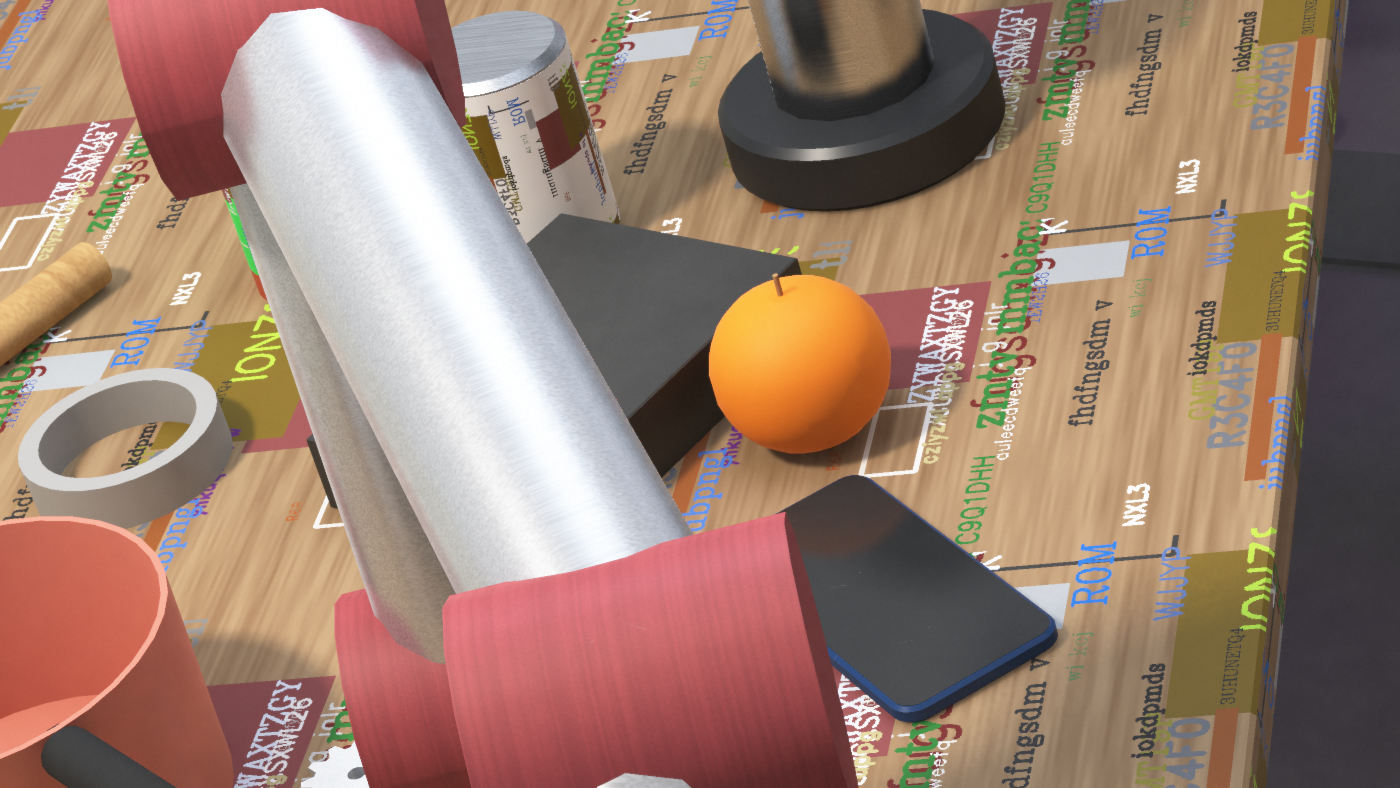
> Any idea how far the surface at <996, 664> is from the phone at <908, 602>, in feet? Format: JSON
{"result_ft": 0.2}
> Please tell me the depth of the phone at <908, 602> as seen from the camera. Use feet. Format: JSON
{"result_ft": 5.4}
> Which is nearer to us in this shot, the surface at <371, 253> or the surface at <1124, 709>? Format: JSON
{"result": "surface at <371, 253>"}
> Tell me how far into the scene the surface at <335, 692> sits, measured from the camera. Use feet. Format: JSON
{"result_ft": 5.6}
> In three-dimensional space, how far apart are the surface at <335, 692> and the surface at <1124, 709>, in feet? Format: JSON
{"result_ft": 1.1}
